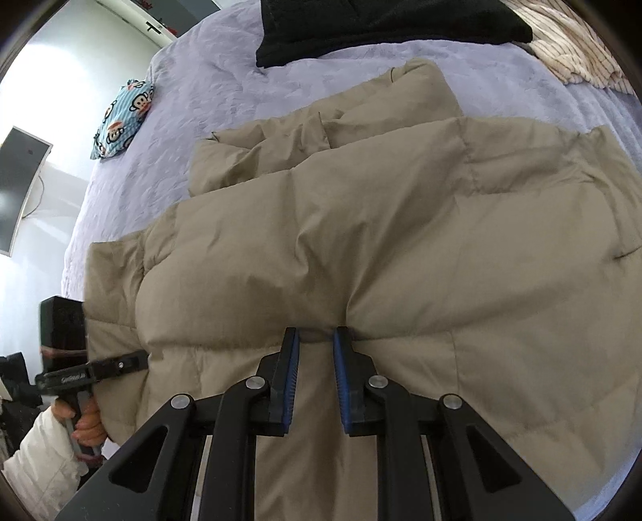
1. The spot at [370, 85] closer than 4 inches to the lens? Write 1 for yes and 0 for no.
0
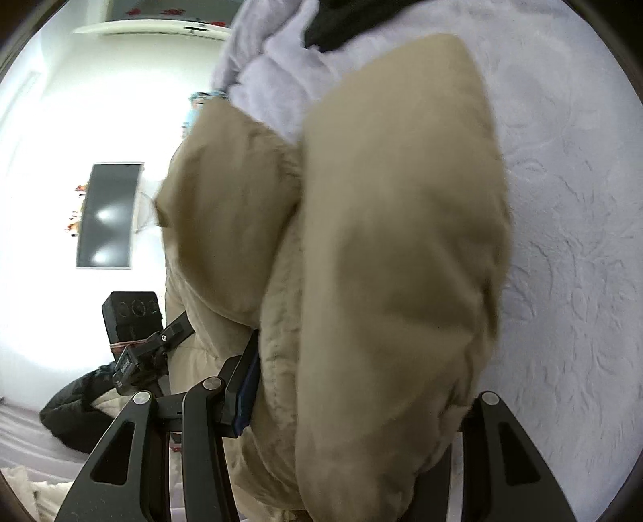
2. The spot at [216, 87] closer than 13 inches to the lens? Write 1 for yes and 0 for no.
0
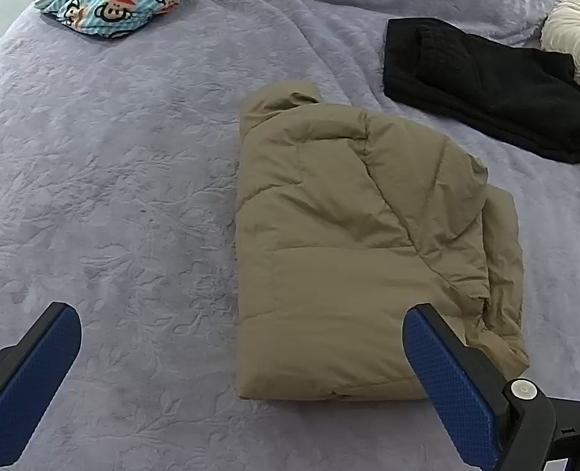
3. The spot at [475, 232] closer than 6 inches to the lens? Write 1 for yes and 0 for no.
0
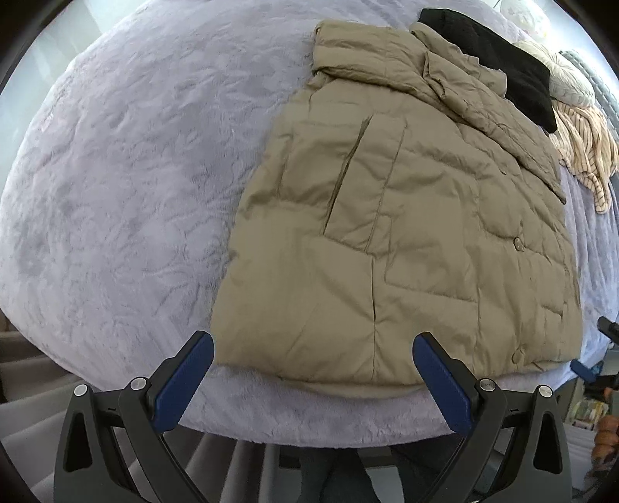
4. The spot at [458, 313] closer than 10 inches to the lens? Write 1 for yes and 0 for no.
1
